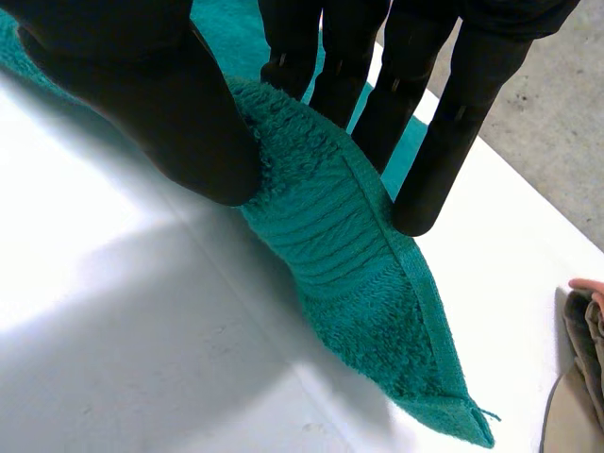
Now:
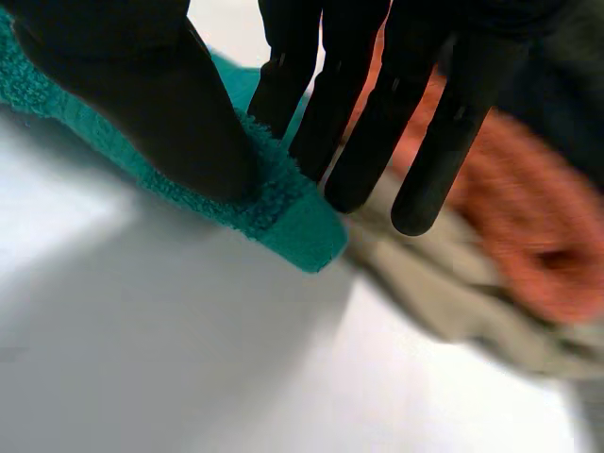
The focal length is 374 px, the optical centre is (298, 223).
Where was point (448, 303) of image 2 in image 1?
out of view
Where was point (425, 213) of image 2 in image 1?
on the gripper
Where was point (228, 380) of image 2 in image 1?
out of view
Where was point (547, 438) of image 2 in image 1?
out of view
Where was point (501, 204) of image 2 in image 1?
out of view
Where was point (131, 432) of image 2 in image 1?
out of view
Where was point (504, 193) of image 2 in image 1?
out of view
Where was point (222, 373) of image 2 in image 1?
out of view
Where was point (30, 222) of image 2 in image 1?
out of view
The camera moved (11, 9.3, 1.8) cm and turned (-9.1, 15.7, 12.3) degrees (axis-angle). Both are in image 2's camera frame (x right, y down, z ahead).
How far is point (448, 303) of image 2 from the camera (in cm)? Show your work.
Same point in image 1: out of view, so can't triangulate
Depth ~ 19.0 cm
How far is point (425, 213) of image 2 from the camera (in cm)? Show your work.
Same point in image 1: it moves with the camera, so can't triangulate
Depth ~ 11.9 cm
